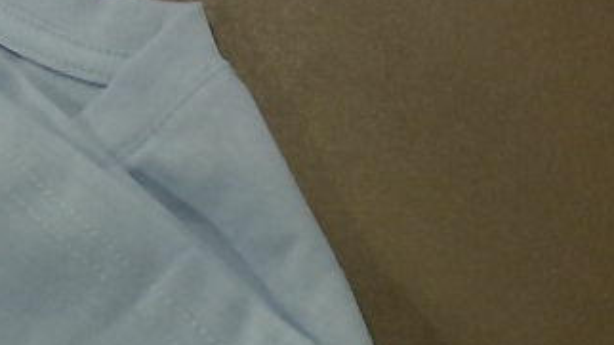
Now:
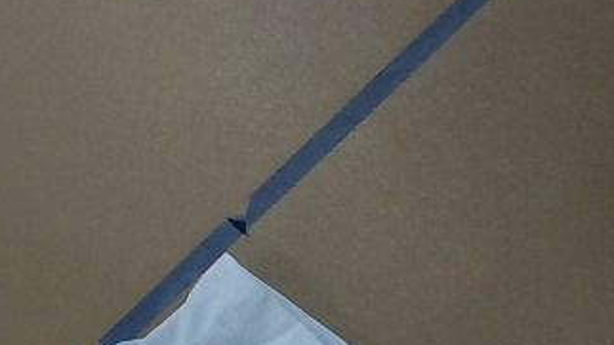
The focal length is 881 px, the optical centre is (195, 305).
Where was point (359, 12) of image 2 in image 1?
out of view
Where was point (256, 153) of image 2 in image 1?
out of view
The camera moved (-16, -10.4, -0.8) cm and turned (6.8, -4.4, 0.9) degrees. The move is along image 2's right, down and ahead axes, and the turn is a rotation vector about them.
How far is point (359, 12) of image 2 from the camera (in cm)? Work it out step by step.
Match in image 1: out of view, so can't triangulate
Estimated depth ~ 35.0 cm
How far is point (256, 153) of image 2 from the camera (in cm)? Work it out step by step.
Match in image 1: out of view, so can't triangulate
Estimated depth ~ 34.2 cm
